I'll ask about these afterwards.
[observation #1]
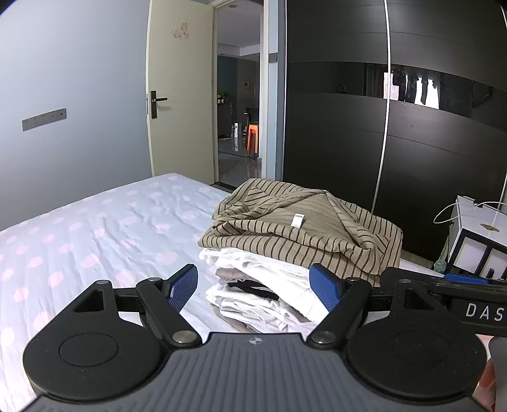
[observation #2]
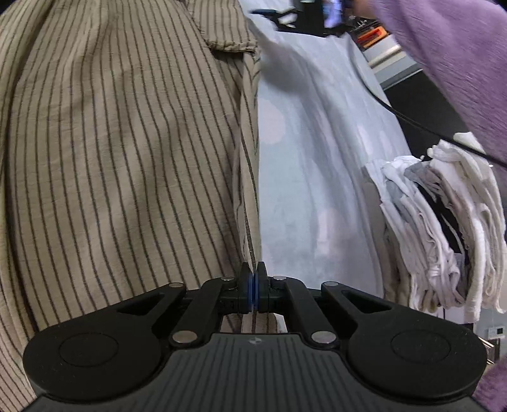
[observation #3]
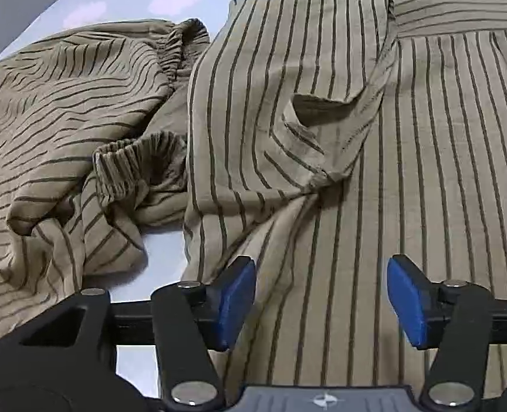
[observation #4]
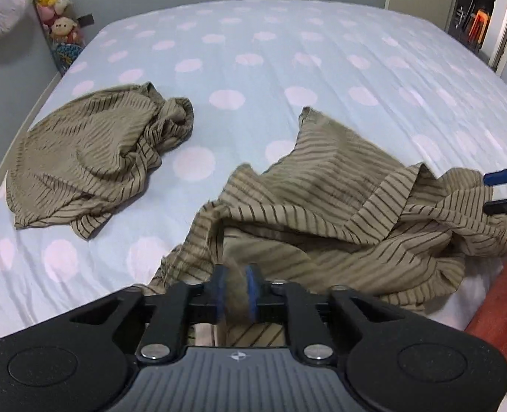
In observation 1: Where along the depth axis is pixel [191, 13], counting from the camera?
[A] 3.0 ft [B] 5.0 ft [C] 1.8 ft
[B] 5.0 ft
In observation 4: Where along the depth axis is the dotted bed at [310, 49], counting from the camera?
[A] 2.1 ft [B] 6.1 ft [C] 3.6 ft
[A] 2.1 ft
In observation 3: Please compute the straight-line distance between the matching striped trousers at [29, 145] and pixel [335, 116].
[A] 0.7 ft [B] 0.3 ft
[A] 0.7 ft
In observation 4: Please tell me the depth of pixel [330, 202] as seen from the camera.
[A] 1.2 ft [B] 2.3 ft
[A] 1.2 ft
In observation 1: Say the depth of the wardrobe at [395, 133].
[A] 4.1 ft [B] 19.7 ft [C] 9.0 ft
[A] 4.1 ft
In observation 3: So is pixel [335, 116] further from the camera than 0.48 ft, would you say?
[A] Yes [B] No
[A] Yes
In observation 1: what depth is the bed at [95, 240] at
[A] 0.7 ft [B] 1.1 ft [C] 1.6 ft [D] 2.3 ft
[D] 2.3 ft
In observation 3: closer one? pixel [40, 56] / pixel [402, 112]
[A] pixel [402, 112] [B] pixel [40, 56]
[A] pixel [402, 112]
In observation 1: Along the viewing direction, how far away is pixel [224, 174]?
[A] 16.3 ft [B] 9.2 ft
[B] 9.2 ft
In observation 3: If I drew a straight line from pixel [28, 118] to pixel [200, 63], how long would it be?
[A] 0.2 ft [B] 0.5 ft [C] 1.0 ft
[B] 0.5 ft
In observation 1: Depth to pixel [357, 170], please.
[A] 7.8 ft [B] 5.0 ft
[B] 5.0 ft
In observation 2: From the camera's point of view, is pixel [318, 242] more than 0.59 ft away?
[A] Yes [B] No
[A] Yes
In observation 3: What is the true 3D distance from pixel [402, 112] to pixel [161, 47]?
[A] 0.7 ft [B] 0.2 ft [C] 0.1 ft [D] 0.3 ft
[A] 0.7 ft
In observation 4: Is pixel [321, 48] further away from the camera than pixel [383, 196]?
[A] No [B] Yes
[B] Yes
